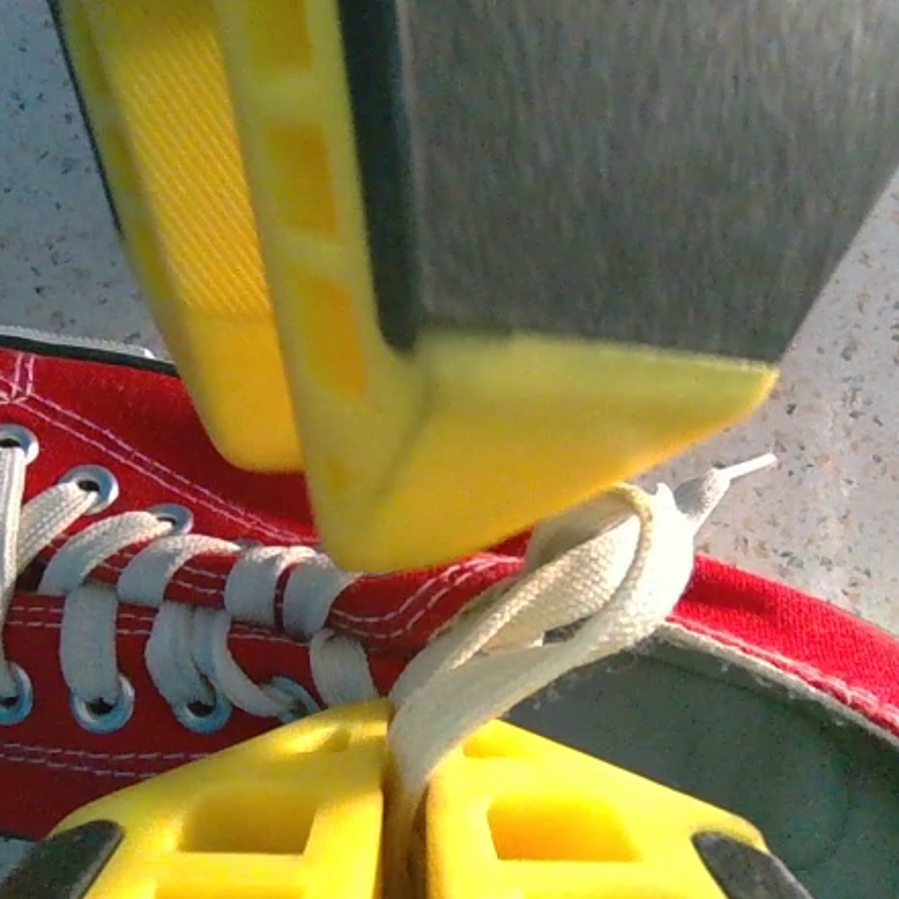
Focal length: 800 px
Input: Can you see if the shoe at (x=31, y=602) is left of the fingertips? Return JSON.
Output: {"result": true}
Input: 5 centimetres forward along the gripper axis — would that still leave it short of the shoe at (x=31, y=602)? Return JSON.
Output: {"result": false}
